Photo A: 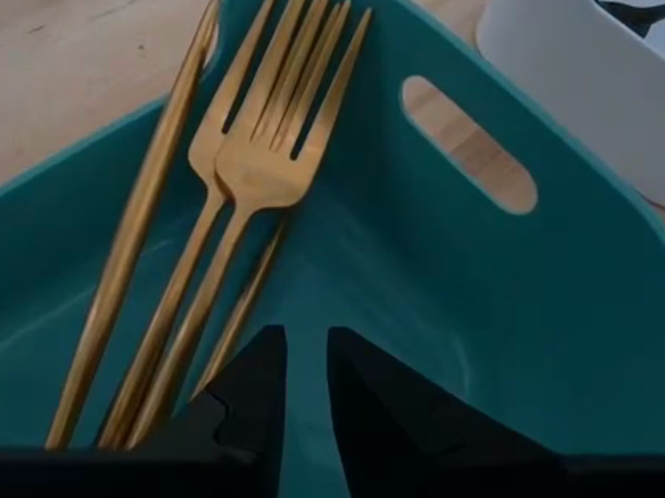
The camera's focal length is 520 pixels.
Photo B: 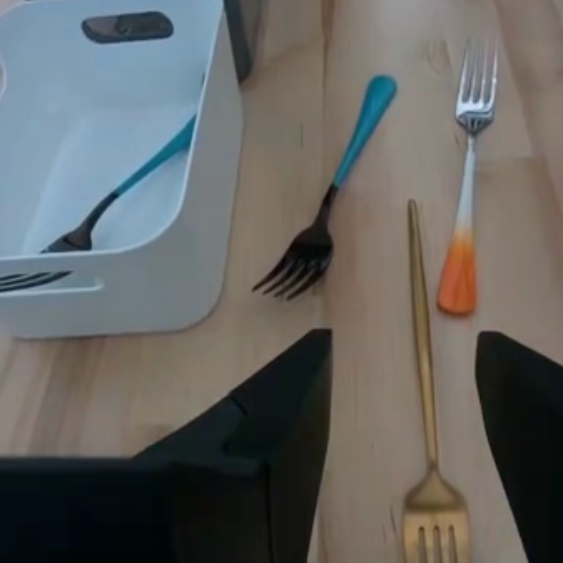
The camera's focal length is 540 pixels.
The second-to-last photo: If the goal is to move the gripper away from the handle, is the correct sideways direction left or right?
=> right
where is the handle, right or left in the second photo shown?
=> right
